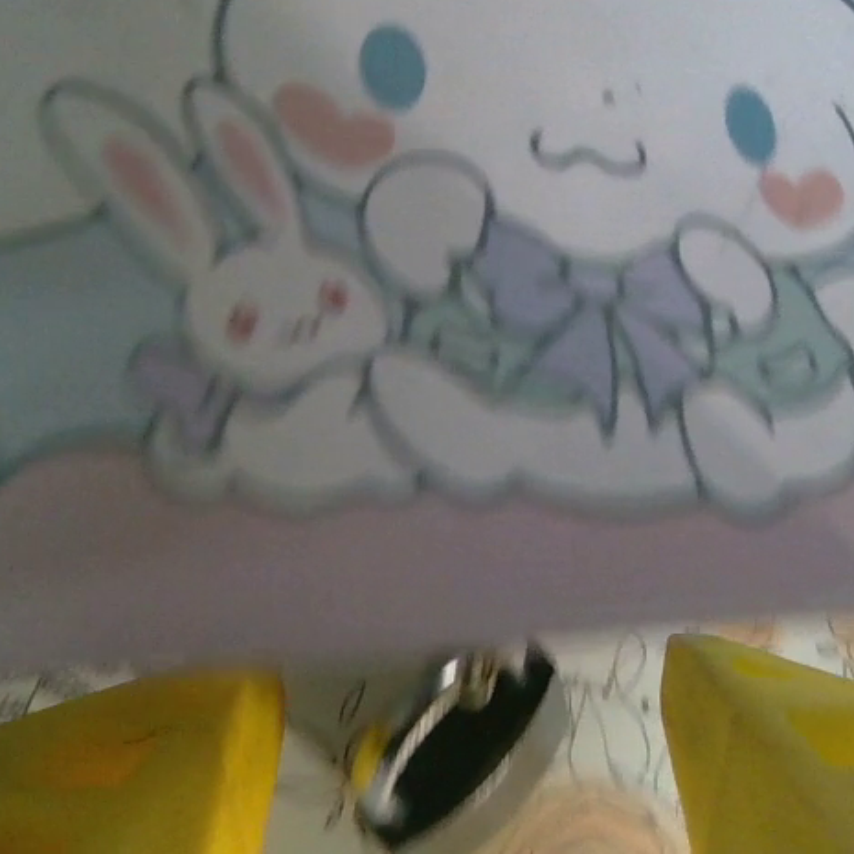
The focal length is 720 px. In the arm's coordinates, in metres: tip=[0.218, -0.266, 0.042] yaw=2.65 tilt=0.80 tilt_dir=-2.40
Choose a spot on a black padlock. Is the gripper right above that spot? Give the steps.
Black padlock: at (458, 753)
Where the gripper would land: (473, 676)
Gap right in the picture ≈ -0.003 m
Gap up in the picture ≈ -0.009 m
Picture right, in the arm's axes = (cos(yaw), sin(yaw)) = (cos(2.65), sin(2.65)) = (-0.882, 0.472)
Picture up, in the arm's axes = (-sin(yaw), cos(yaw)) = (-0.472, -0.882)
Move = gap right × picture right + gap up × picture up = -0.003 × (-0.882, 0.472) + (-0.009) × (-0.472, -0.882) = (0.007, 0.007) m
Target = tip + move = (0.218, -0.266) + (0.007, 0.007) = (0.225, -0.259) m
Distance to move = √(0.007² + 0.007²) = 0.010 m
Lined up (within 0.02 m)? 0.010 < 0.02, so yes
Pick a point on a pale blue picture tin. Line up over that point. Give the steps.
Pale blue picture tin: at (472, 267)
Where the gripper would land: (473, 676)
Gap right in the picture ≈ -0.015 m
Gap up in the picture ≈ 0.033 m
Picture right, in the arm's axes = (cos(yaw), sin(yaw)) = (cos(2.65), sin(2.65)) = (-0.882, 0.472)
Picture up, in the arm's axes = (-sin(yaw), cos(yaw)) = (-0.472, -0.882)
Move = gap right × picture right + gap up × picture up = -0.015 × (-0.882, 0.472) + 0.033 × (-0.472, -0.882) = (-0.002, -0.036) m
Target = tip + move = (0.218, -0.266) + (-0.002, -0.036) = (0.216, -0.302) m
Distance to move = √((-0.002)² + (-0.036)²) = 0.036 m
Lined up to begin with (within 0.02 m)? 0.036 ≥ 0.02, so no
